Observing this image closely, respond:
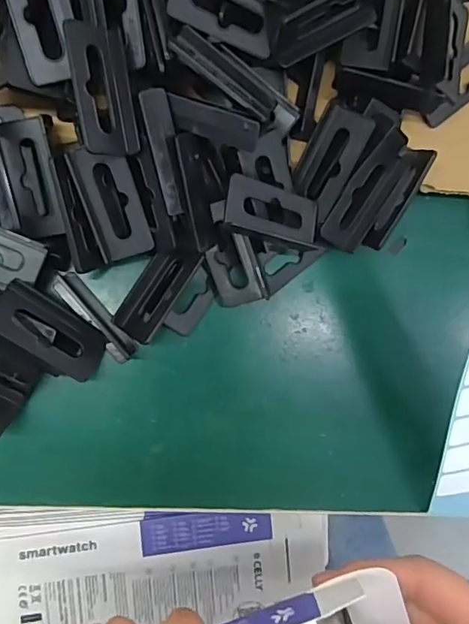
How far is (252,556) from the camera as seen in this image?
1.109ft

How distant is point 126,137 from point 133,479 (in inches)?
5.87

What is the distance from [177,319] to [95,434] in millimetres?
65

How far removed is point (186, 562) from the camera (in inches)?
13.06

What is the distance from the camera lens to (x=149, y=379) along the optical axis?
231mm

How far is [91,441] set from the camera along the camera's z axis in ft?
0.743

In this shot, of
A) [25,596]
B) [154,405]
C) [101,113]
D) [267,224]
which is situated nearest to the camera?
[101,113]

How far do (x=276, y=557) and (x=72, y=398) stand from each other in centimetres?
20.1

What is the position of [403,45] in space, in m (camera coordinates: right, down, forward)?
(0.070, -0.110, 0.206)

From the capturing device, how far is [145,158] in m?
0.194

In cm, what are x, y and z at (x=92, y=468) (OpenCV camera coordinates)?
(-6.5, 7.2, 22.5)

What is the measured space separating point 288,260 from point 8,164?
0.130 m

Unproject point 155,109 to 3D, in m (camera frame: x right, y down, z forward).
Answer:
(-0.030, -0.077, 0.186)

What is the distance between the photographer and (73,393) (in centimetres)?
22.6

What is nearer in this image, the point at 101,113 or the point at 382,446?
the point at 101,113

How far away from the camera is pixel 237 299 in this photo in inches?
9.09

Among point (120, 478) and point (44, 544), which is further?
point (44, 544)

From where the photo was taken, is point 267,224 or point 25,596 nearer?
point 267,224

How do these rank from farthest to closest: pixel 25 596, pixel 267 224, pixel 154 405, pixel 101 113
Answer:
1. pixel 25 596
2. pixel 154 405
3. pixel 267 224
4. pixel 101 113

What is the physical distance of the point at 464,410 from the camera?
0.658ft

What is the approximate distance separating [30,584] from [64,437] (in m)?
0.159

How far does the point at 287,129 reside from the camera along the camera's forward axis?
0.210m

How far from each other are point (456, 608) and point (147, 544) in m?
0.193
